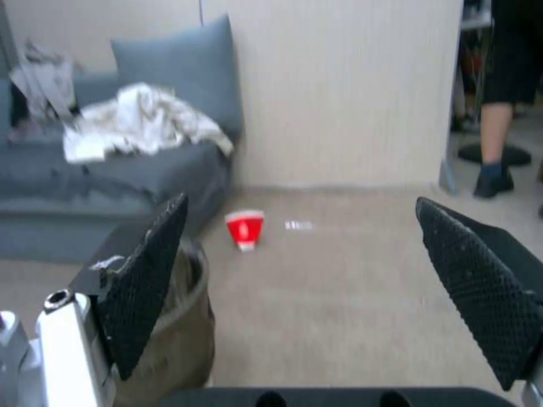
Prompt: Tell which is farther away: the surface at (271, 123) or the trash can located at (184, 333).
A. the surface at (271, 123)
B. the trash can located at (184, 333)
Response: A

